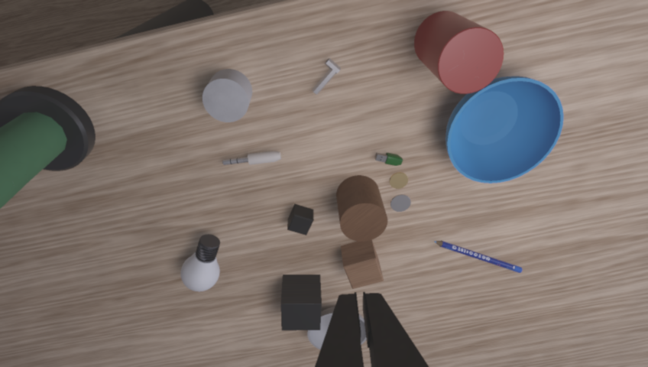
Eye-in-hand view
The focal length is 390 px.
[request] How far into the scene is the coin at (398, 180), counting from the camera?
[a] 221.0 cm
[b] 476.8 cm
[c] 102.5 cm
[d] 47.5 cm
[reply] [d]
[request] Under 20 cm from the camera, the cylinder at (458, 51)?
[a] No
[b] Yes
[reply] [a]
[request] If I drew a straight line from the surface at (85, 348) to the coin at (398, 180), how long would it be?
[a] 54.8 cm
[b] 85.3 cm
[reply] [a]
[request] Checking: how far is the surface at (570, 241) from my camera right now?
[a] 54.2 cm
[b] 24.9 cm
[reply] [a]
